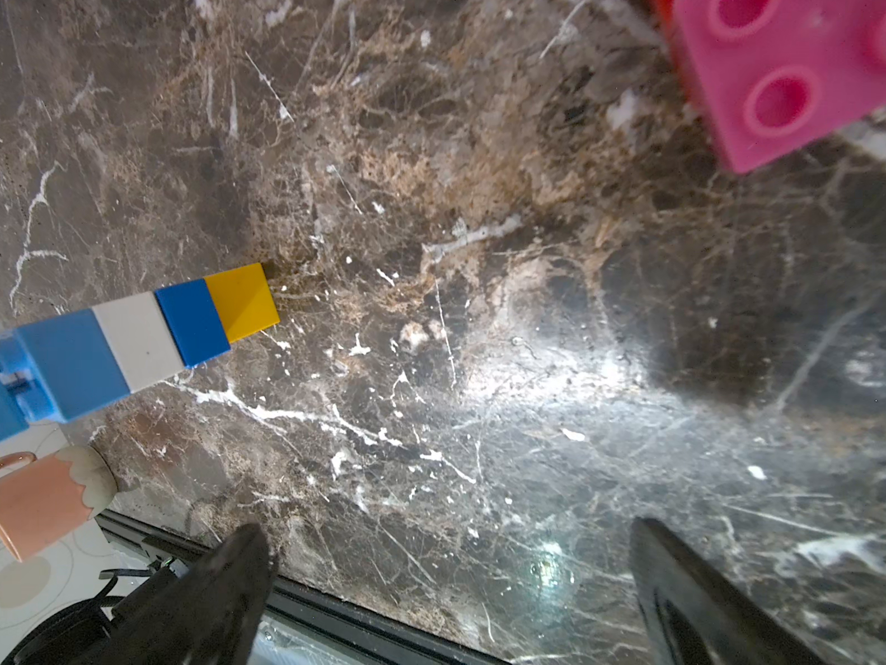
how far sideways is the pink brick at x=818, y=56 from the tool tip
Report lengths in centimetres. No need to be exact. Don't use digits. right: six centimetres
how do i move the hand so it points straight at the blue lego brick at x=187, y=308, left/right and up/down
Report lengths in centimetres. No need to be exact. Don't use digits. left: eleven centimetres, up: two centimetres
Tell me the along-axis distance from the gripper's tips to the blue lego brick at x=187, y=308. Report lengths in centimetres. No need to be exact. Don't use digits. eight centimetres
how much up/down does the arm need to go, in the gripper frame, to face the pink brick at x=818, y=56 straight on
Report lengths in centimetres. No need to be exact. Don't use digits. up: ten centimetres
